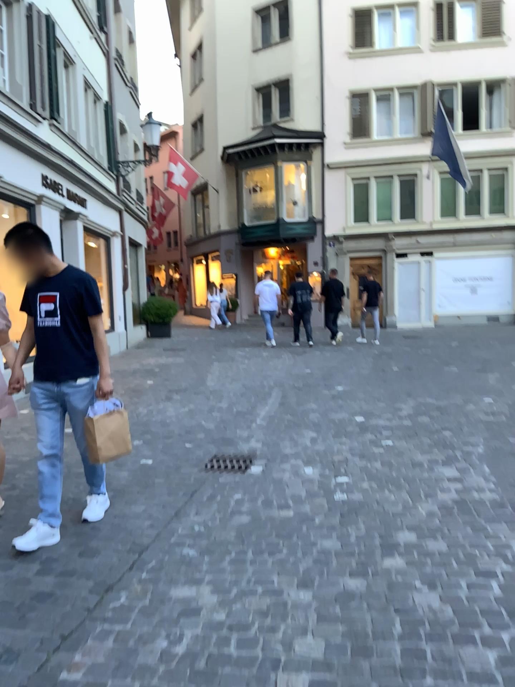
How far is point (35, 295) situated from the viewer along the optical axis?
317 centimetres

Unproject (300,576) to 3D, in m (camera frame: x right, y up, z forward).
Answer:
(0.20, -1.09, 2.61)

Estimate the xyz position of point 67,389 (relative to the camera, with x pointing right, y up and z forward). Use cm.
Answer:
(-105, -30, 319)

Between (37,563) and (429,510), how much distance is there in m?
2.12

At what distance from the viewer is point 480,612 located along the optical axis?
226cm

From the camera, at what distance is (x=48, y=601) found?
248 cm

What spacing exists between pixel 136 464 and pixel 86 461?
4.38ft

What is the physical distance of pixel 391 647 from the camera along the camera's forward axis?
204cm

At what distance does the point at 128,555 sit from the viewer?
291cm

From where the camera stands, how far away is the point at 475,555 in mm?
2727

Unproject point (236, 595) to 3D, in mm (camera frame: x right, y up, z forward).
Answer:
(-88, -1119, 2475)

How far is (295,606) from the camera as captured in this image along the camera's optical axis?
2.36 meters

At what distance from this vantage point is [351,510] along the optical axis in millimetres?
3365

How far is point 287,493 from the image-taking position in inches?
146

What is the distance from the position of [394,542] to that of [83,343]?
1.95 metres

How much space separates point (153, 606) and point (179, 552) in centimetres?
51
